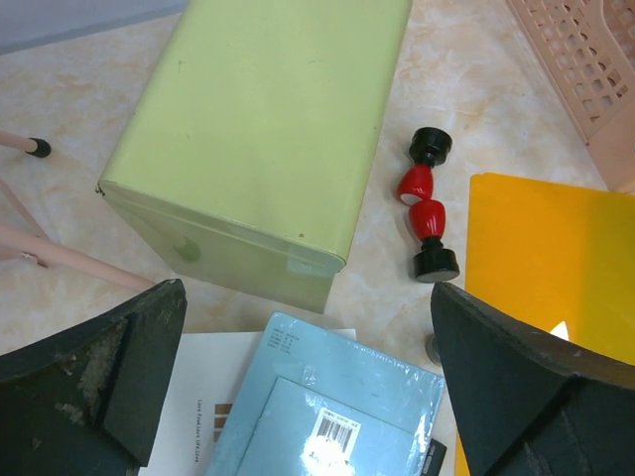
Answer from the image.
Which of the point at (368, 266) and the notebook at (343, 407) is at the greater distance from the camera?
point at (368, 266)
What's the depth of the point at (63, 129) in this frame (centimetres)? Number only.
46.7
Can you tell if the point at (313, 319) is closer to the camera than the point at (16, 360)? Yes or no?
no
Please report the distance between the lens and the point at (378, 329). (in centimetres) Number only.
40.6
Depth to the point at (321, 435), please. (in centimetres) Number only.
32.0
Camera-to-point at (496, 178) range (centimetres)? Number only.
46.7
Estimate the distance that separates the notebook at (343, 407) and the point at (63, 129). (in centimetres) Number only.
41.9
